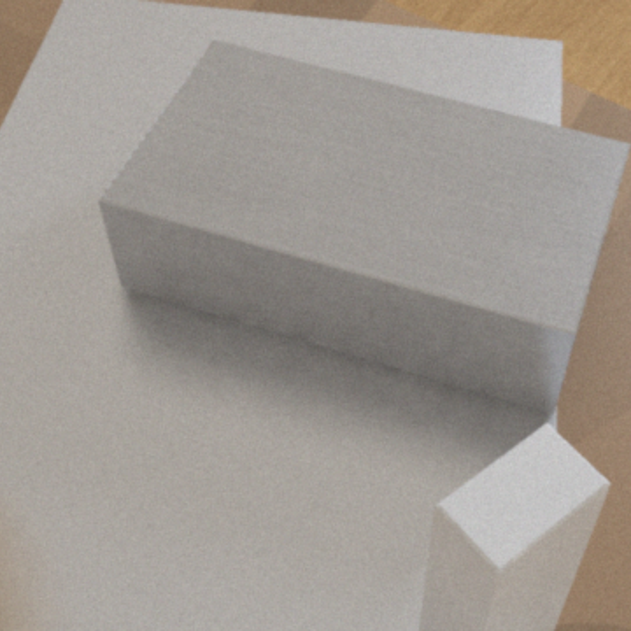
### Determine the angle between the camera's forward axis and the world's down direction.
38 degrees.

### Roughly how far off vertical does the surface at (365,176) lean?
90 degrees.

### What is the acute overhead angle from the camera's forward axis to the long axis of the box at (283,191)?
67 degrees.

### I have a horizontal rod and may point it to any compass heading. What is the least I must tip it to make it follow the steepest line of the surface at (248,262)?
90 degrees.

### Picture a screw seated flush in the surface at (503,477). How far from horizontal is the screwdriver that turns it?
90 degrees.

